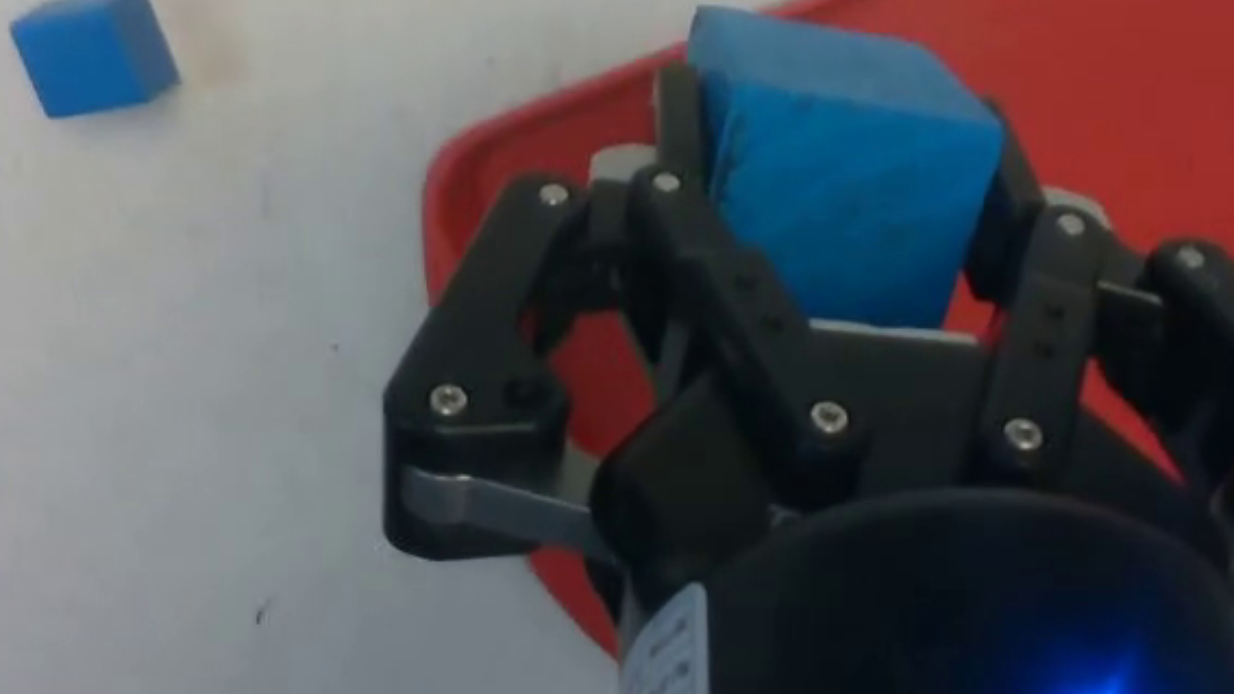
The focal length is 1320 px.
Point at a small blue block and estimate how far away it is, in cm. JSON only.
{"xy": [99, 46], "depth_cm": 36.6}
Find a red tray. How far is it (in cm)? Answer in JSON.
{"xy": [1158, 14], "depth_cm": 38.6}
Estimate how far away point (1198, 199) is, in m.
0.412
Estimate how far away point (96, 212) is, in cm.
42.1
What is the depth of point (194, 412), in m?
0.457
